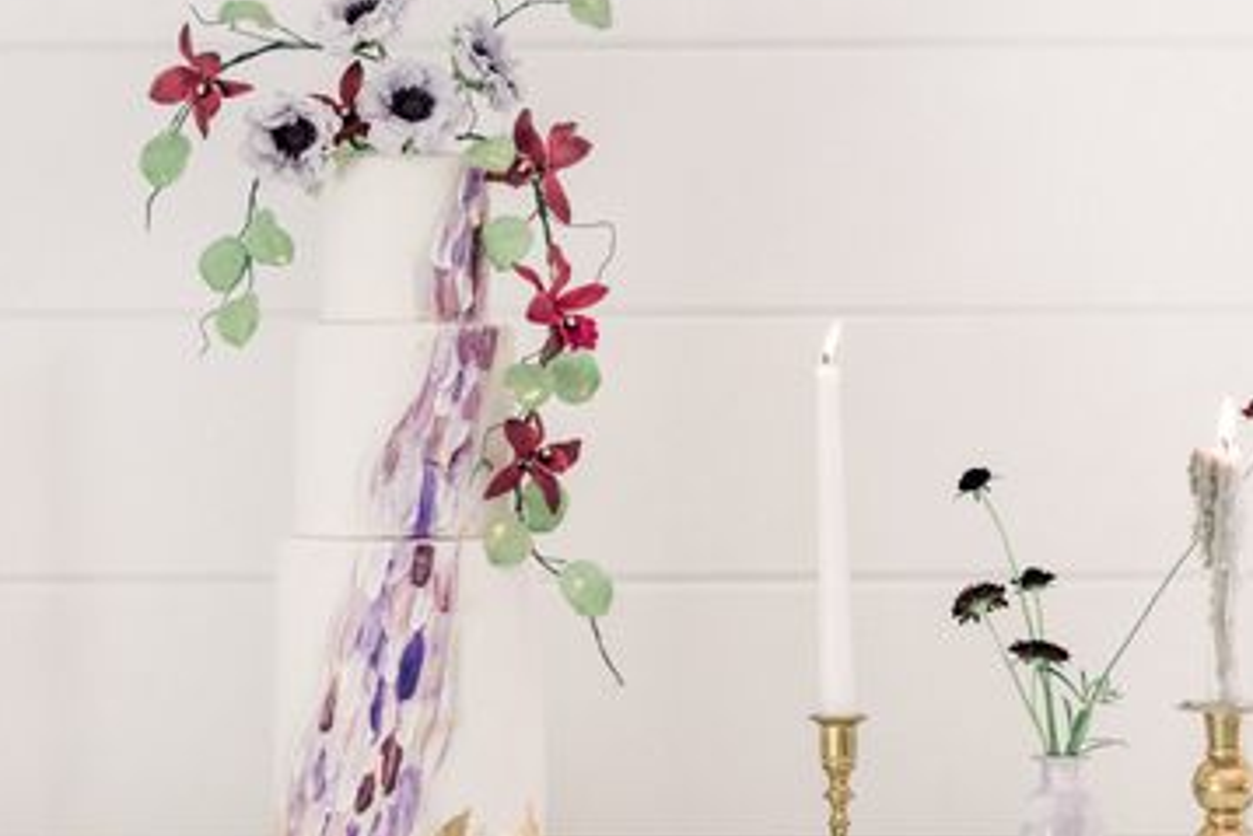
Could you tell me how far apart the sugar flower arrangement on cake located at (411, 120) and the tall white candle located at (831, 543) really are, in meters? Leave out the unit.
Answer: 0.46
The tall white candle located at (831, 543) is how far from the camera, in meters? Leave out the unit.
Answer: 3.22
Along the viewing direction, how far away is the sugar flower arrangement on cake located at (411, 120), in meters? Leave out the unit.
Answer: 3.09
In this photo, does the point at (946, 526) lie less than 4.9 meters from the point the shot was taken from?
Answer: yes
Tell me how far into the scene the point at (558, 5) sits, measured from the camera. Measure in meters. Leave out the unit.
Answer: 3.44
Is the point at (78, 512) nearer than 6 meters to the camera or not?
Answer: yes
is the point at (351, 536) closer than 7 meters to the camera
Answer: yes
